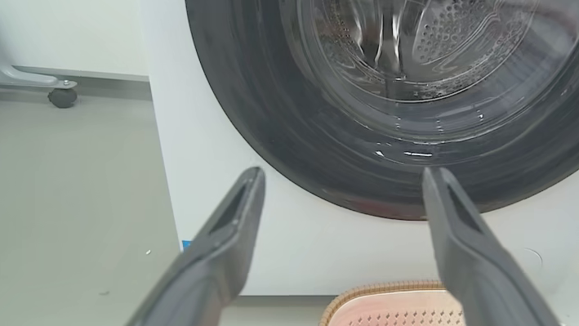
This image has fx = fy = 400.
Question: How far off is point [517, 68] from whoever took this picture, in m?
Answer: 0.432 m.

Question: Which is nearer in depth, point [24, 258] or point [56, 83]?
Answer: Point [24, 258].

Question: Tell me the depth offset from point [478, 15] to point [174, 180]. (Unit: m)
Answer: 0.109 m.

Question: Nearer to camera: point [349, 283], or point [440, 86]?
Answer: Point [440, 86].

